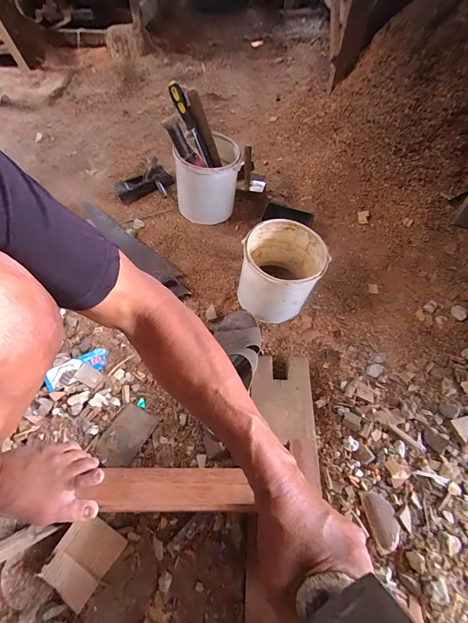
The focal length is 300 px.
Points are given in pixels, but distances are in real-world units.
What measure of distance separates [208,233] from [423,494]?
80.8cm

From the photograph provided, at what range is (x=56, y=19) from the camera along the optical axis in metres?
1.671

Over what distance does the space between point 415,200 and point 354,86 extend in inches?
17.76

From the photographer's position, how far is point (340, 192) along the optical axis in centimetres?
97.1

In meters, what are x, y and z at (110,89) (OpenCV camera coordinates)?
(-0.602, -1.081, 1.470)

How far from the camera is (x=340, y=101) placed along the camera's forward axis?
1.091 meters

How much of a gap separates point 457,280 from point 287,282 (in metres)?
0.564

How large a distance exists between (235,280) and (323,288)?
0.247 metres

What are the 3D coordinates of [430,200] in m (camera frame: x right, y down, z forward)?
(0.594, -0.336, 0.912)

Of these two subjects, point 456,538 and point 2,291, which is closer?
point 2,291

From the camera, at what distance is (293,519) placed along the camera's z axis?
25.7 cm

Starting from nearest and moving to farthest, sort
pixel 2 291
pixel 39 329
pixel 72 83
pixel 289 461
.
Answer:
pixel 2 291 < pixel 39 329 < pixel 289 461 < pixel 72 83

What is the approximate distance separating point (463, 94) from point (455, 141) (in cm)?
12.9

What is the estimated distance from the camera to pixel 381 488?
1.859ft

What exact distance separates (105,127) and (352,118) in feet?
3.173

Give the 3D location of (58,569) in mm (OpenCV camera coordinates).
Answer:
(-286, 421, 492)

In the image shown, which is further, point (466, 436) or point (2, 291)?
point (466, 436)

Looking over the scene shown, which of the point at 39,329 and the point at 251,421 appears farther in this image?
the point at 251,421

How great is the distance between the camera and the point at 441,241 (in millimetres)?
900

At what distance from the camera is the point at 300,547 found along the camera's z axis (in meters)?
0.245

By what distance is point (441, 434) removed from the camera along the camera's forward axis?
63.0 cm

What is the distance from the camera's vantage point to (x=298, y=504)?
0.266 m

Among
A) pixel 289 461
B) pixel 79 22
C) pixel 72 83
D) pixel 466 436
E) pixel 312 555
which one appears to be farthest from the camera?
pixel 79 22
